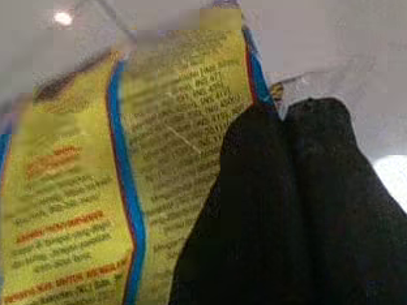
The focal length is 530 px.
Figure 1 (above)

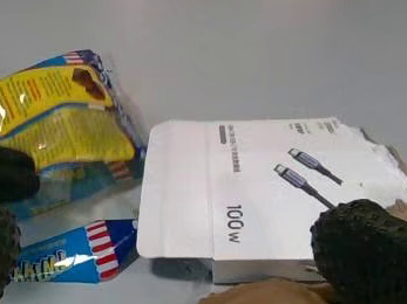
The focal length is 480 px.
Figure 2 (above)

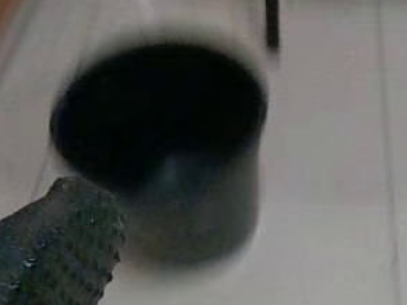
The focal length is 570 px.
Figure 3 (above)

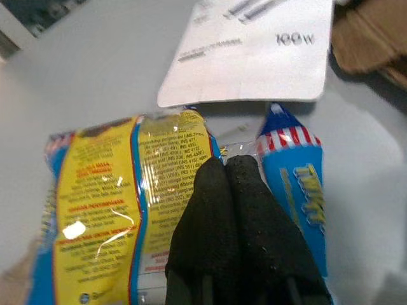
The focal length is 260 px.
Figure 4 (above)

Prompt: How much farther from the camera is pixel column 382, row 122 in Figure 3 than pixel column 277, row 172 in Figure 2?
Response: 66.0 centimeters

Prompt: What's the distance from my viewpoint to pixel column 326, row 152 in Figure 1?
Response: 7.8 centimeters

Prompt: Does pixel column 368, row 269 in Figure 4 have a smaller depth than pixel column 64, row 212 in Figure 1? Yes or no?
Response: yes

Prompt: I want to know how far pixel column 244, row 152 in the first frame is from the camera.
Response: 8.0 centimeters

